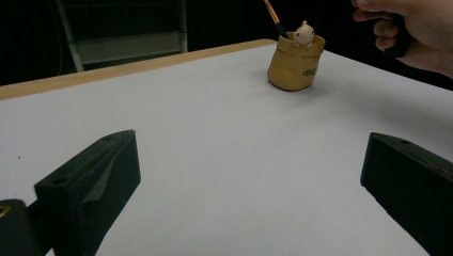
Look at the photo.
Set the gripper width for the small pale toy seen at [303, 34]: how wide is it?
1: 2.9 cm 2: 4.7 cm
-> 1
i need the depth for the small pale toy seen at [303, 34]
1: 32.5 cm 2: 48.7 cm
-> 1
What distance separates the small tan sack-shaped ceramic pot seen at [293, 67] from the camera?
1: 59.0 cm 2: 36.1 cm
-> 2
